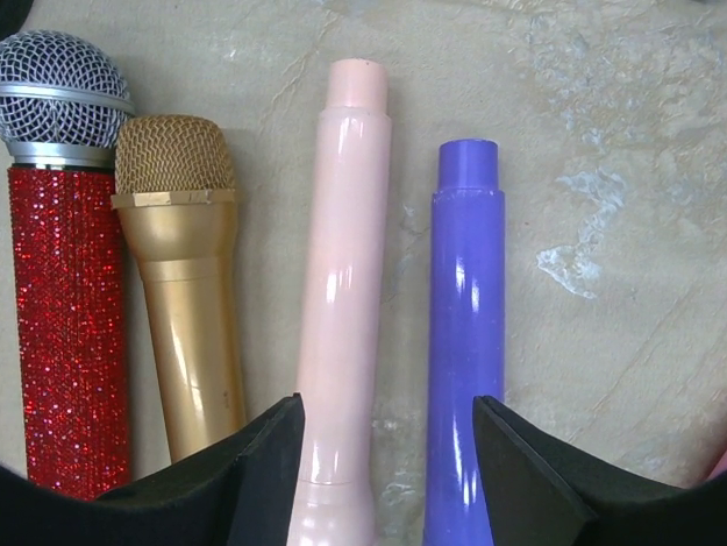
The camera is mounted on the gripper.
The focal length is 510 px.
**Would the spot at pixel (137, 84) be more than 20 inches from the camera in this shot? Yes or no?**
no

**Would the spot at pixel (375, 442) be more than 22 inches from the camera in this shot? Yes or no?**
no

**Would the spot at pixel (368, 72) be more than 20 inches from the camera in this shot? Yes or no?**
no

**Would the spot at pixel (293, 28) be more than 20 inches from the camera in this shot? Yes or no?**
no

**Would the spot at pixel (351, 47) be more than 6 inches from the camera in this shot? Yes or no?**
yes

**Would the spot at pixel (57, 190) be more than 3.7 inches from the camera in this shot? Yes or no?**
yes

